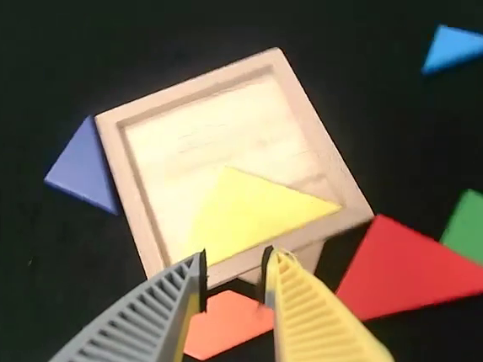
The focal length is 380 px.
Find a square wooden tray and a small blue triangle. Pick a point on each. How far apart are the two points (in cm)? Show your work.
Square wooden tray: at (198, 93), depth ≈ 23.7 cm
Small blue triangle: at (458, 44), depth ≈ 22.9 cm
Gap across the image ≈ 15.8 cm
Depth gap = 23.7 - 22.9 = 0.8 cm
Distance = sqrt(gap across the image^2 + depth gap^2) = sqrt(15.8^2 + 0.8^2) = 15.8 cm
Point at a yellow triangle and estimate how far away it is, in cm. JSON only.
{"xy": [249, 210], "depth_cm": 21.1}
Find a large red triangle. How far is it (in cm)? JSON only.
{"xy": [408, 270], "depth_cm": 19.0}
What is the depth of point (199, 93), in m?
0.237
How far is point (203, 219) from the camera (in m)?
0.211
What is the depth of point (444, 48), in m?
0.228
